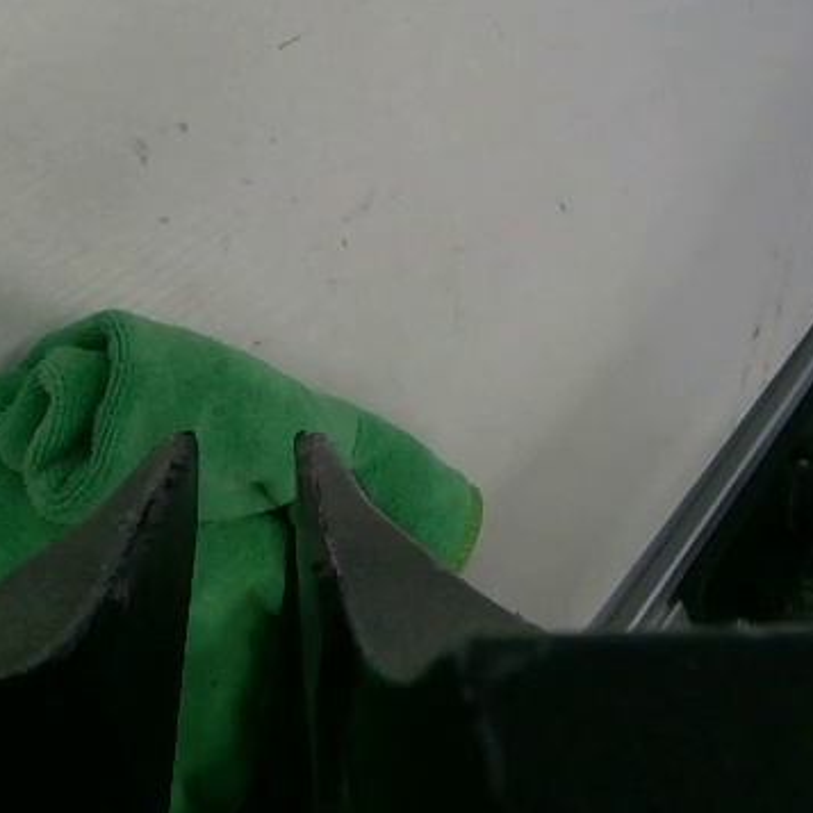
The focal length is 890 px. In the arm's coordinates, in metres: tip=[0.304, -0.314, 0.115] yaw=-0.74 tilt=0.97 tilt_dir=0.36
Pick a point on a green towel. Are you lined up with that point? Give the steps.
Green towel: at (51, 433)
Where the gripper would land if lowered straight down: (69, 388)
Error right in the image ≈ -0.005 m
Error up in the image ≈ -0.011 m
Image right, in the arm's axes = (cos(yaw), sin(yaw)) = (cos(-0.74), sin(-0.74)) = (0.738, -0.674)
Image up, in the arm's axes = (-sin(yaw), cos(yaw)) = (0.674, 0.738)
Move = error right × image right + error up × image up = -0.005 × (0.738, -0.674) + (-0.011) × (0.674, 0.738) = (-0.011, -0.005) m
Target = tip + move = (0.304, -0.314) + (-0.011, -0.005) = (0.293, -0.319) m
Distance to move = √((-0.011)² + (-0.005)²) = 0.012 m
Lined up (within 0.02 m)? 0.012 < 0.02, so yes
